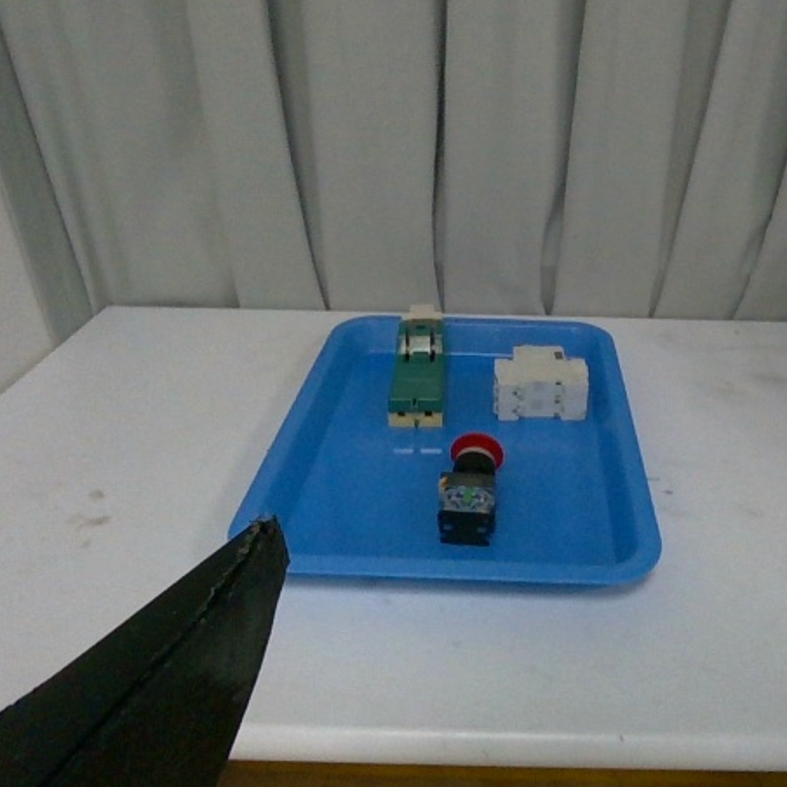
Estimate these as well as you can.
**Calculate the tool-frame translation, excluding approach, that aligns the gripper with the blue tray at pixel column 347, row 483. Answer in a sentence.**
It's 11.6cm left and 25.5cm down in the gripper's frame.

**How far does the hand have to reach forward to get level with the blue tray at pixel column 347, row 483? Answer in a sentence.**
That'd be 33.3cm.

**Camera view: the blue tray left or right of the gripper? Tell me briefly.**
Looks like left.

